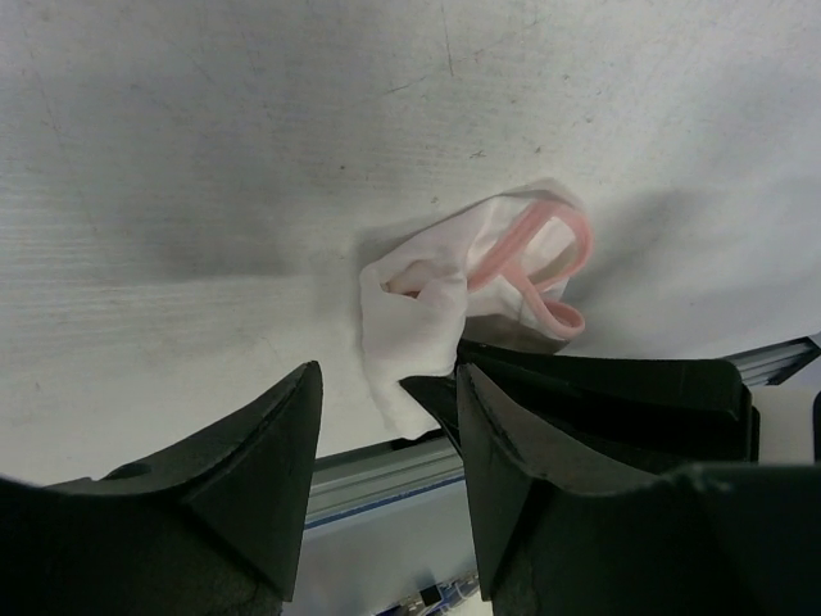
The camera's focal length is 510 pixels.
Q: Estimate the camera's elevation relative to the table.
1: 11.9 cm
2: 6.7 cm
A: 1
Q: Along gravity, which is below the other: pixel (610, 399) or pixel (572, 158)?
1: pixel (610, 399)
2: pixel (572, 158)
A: 2
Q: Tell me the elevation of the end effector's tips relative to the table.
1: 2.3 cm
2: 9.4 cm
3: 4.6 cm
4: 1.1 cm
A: 3
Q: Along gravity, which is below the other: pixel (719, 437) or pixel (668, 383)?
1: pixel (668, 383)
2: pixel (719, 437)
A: 1
